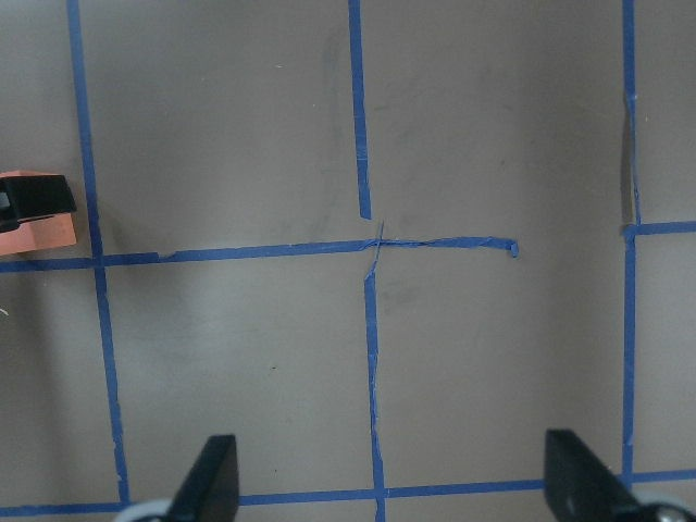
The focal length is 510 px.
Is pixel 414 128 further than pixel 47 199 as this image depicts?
Yes

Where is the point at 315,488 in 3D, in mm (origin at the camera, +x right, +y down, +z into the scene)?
(-32, 216, 481)

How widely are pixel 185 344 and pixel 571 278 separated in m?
0.358

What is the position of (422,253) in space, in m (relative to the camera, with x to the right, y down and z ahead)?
(0.066, -0.008, 0.457)

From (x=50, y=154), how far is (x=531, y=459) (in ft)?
1.710

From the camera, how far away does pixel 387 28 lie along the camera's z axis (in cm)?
43.4

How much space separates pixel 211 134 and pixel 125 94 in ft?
0.268

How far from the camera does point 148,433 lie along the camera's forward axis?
1.556 feet

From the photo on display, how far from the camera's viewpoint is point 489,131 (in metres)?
0.444

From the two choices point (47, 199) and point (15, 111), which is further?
point (15, 111)

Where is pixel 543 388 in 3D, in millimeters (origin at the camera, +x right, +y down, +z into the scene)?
(181, 118, 471)

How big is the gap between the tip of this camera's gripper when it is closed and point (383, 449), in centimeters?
33.9

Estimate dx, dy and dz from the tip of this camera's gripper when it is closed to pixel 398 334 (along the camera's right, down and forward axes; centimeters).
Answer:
(3.3, 0.8, 30.5)

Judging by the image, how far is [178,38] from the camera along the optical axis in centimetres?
43.5

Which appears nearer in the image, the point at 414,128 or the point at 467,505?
the point at 414,128

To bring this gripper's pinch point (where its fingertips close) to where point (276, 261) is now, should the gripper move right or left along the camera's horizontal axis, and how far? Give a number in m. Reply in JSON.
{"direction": "left", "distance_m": 0.078}

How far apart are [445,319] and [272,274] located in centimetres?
16.3

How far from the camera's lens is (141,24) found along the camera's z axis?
433mm

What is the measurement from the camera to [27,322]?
462mm

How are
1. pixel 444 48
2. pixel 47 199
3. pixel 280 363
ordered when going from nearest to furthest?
pixel 47 199, pixel 444 48, pixel 280 363

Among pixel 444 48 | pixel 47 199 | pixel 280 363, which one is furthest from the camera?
pixel 280 363

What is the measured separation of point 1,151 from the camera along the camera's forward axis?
17.50 inches

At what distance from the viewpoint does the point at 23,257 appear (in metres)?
0.455

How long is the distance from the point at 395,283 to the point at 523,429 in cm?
18.5

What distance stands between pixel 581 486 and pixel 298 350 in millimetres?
361

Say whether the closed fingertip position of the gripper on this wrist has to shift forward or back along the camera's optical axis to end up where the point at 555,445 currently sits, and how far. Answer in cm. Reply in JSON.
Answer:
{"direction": "back", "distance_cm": 2.3}

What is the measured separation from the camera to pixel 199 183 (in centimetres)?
44.9
